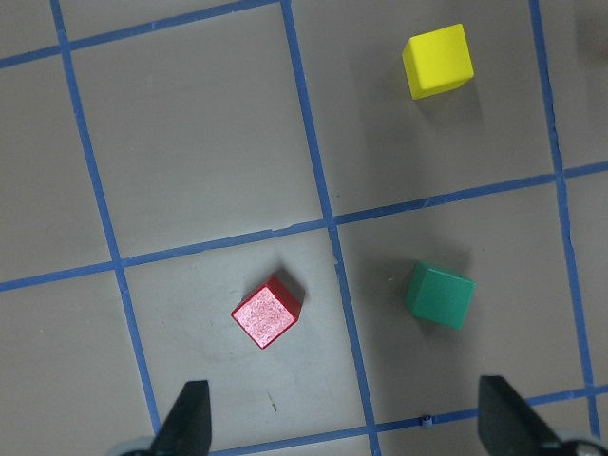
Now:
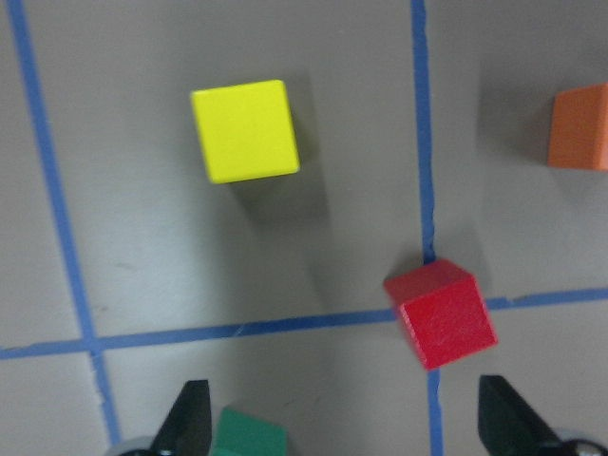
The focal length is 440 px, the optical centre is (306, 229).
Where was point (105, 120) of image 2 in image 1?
[336, 70]
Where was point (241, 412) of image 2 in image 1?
[431, 263]
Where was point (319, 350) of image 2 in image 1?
[482, 212]
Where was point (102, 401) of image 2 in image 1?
[336, 262]
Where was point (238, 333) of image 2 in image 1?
[426, 205]
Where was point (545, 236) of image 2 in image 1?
out of view
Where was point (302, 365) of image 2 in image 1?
[471, 224]
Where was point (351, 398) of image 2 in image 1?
[508, 246]
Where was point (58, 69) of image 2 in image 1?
[307, 43]
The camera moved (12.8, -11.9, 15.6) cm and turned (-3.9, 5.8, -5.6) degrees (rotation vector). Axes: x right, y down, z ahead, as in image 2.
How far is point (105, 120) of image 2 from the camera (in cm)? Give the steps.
In image 1: (336, 70)
Lens distortion: small
Without the rotation = (336, 70) rotated by (3.9, -5.8, 5.6) degrees = (309, 38)
Disparity in x = 309 - 105 = 204 px
Pixels from centre = 309 - 306 = 3 px
Depth = (focal length × move right - pixels from centre × move ahead) / disparity = (440 × 12.8 - 3 × 15.6) / 204 = (5632 - 46.8) / 204 = 5585.2 / 204 = 27.4 cm
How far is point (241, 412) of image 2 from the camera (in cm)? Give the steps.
In image 1: (431, 263)
Lens distortion: small
Without the rotation = (431, 263) rotated by (3.9, -5.8, 5.6) degrees = (381, 242)
Disparity in y = 242 - 412 = -170 px
Pixels from centre = 242 - 229 = 13 px
Depth = (focal length × move down - pixels from centre × move ahead) / disparity = (440 × (-11.9) - 13 × 15.6) / (-170) = (-5236 - 202.8) / (-170) = -5438.8 / (-170) = 32.0 cm
